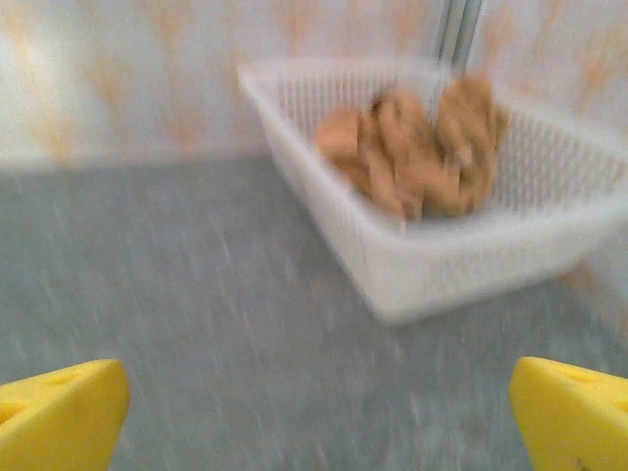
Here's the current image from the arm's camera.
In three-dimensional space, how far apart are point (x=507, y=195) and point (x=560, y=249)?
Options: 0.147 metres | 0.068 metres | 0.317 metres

0.147 metres

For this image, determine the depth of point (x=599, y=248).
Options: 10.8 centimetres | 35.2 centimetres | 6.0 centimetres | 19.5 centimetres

35.2 centimetres

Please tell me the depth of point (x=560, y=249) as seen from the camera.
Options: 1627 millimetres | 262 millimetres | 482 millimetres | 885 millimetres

262 millimetres

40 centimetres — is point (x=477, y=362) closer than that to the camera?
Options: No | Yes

Yes

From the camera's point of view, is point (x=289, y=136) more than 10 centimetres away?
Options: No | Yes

Yes

